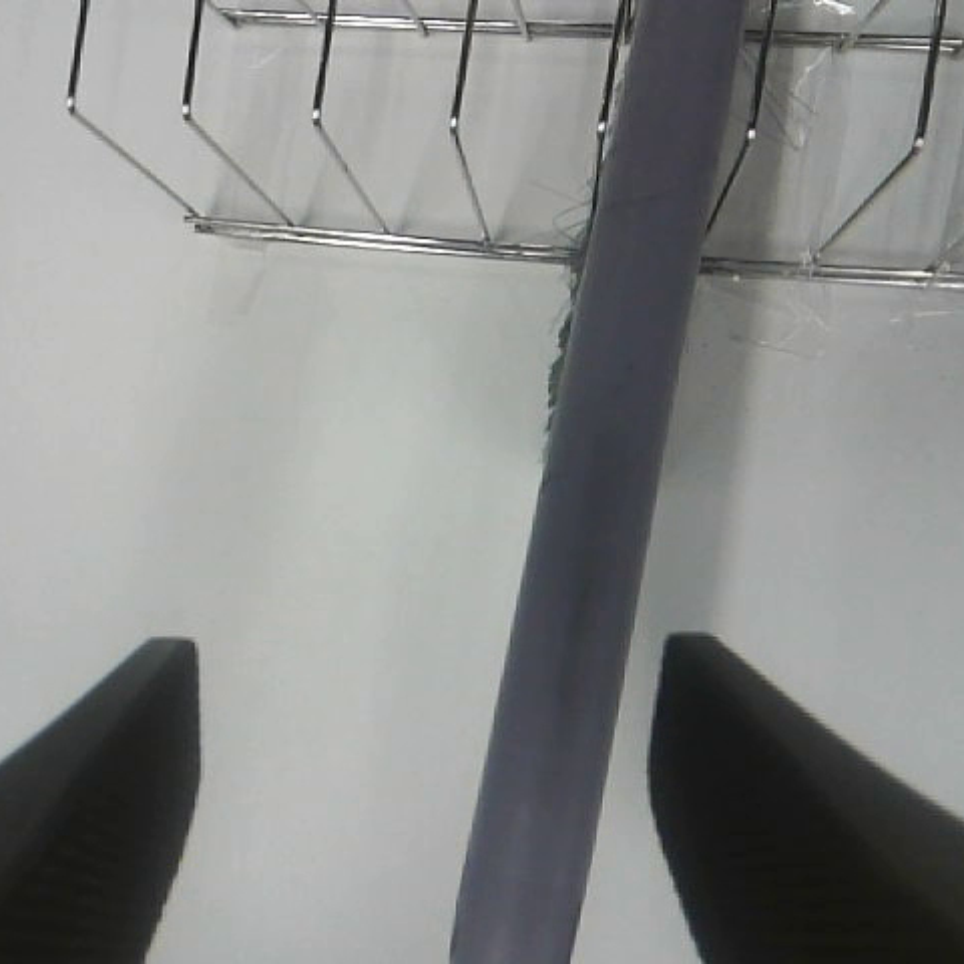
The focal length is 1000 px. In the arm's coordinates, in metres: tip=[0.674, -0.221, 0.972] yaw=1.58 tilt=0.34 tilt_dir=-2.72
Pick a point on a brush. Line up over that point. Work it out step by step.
Brush: pixel (615, 505)
Spot straight below the gripper: (505, 497)
Error right in the picture ≈ 0.031 m
Error up in the picture ≈ 0.013 m
Picture right, in the arm's axes = (cos(yaw), sin(yaw)) = (cos(1.58), sin(1.58)) = (-0.009, 1.000)
Picture up, in the arm's axes = (-sin(yaw), cos(yaw)) = (-1.000, -0.009)
Move = error right × picture right + error up × picture up = 0.031 × (-0.009, 1.000) + 0.013 × (-1.000, -0.009) = (-0.013, 0.031) m
Target = tip + move = (0.674, -0.221) + (-0.013, 0.031) = (0.661, -0.190) m
Distance to move = √((-0.013)² + 0.031²) = 0.034 m
Already lined up (within 0.02 m)? 0.034 ≥ 0.02, so no
